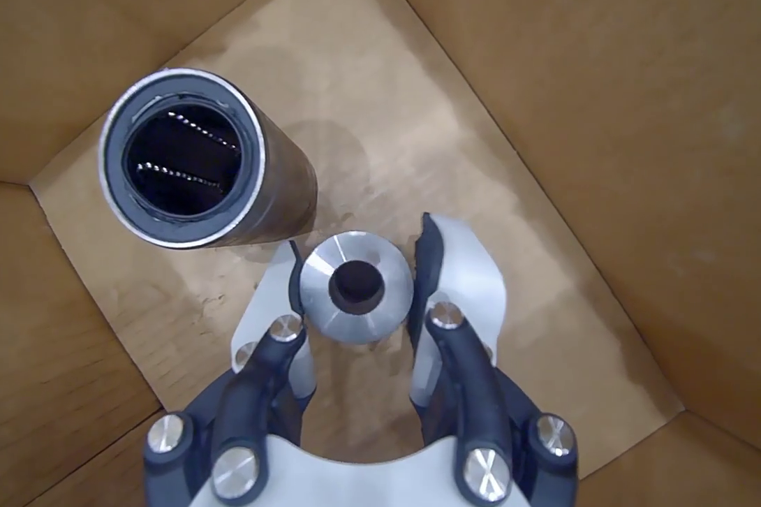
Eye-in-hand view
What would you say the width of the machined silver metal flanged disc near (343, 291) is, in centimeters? Approx. 3 cm
